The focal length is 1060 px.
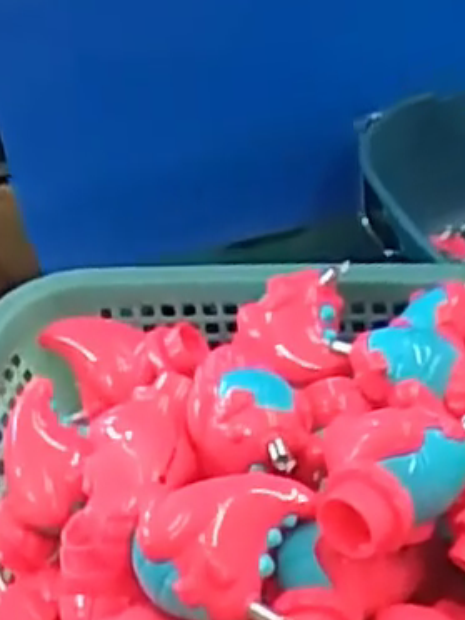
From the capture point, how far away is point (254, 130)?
0.615 metres

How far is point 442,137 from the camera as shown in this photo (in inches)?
27.11

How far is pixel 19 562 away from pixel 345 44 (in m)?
0.313

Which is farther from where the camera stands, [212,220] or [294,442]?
[212,220]

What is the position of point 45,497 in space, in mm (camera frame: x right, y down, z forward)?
(-81, 82, 464)

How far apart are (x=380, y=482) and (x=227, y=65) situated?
0.262m

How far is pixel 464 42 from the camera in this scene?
0.640 m

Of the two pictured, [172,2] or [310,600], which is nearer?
[310,600]

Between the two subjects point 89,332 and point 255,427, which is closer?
point 255,427

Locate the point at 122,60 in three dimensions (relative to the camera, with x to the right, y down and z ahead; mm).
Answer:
(-52, -120, 536)

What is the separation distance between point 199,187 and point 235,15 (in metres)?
0.212

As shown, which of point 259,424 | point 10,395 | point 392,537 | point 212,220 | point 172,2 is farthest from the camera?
point 212,220

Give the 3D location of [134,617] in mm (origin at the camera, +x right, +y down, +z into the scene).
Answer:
(-35, 109, 370)

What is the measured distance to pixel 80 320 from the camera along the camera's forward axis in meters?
0.534

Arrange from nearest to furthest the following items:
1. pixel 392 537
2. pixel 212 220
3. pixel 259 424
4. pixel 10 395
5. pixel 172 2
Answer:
pixel 392 537, pixel 259 424, pixel 172 2, pixel 10 395, pixel 212 220

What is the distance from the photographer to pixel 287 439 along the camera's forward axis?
0.411 meters

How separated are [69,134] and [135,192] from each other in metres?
0.068

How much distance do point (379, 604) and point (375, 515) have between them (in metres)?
0.047

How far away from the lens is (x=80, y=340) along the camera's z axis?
530mm

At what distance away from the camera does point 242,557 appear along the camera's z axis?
1.190 feet

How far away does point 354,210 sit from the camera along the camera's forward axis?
739mm

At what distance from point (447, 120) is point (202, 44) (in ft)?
0.775

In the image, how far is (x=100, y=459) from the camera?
0.442 m
